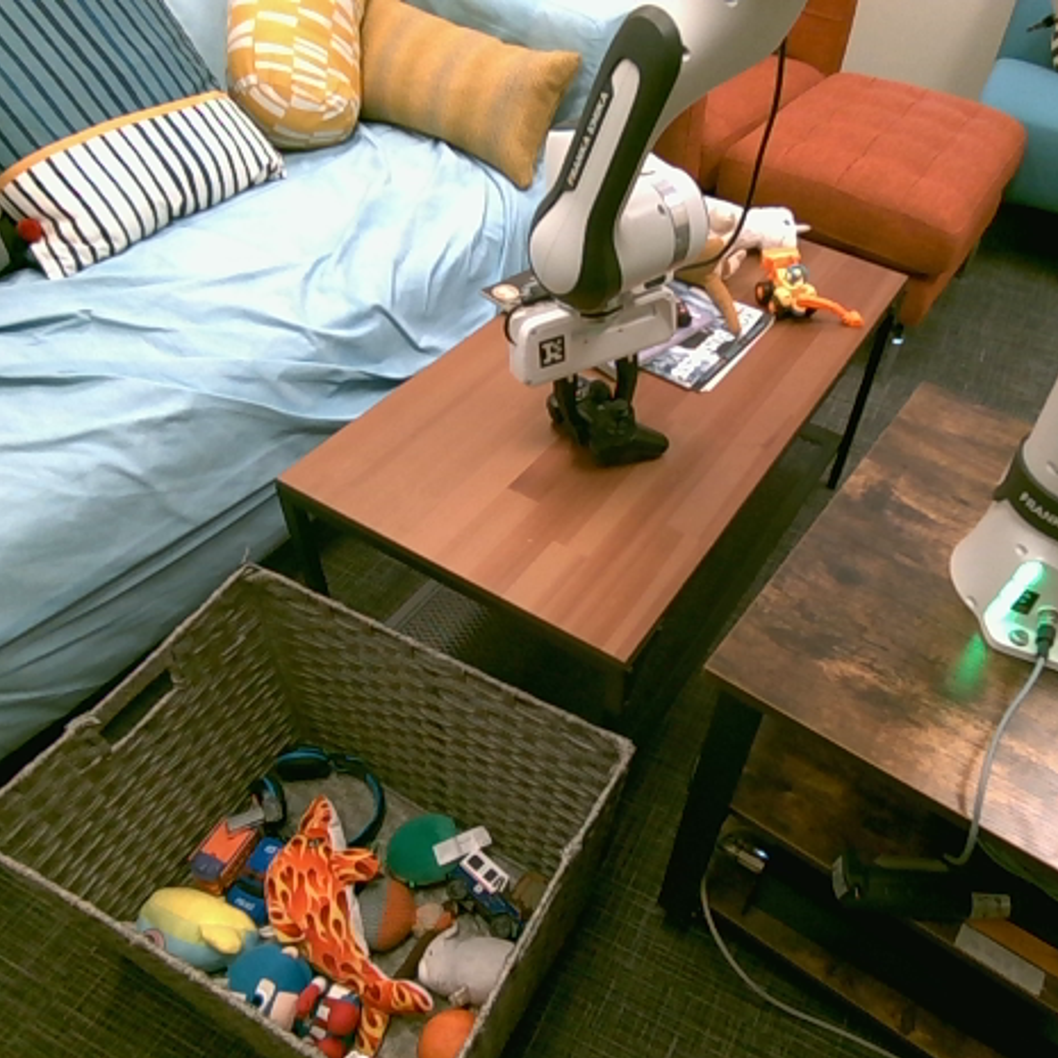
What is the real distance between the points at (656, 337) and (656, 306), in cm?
3.8
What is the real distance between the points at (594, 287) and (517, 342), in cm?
18.1
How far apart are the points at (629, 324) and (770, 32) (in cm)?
36.8
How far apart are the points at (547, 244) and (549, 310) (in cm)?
16.1
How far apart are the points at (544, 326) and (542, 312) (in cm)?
1.7
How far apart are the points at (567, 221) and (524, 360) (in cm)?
20.6
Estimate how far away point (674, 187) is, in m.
0.806
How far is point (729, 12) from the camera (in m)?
0.631
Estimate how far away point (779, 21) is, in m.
0.649
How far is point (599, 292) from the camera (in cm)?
77.4
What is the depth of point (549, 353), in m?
0.946
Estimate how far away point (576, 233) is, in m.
0.750
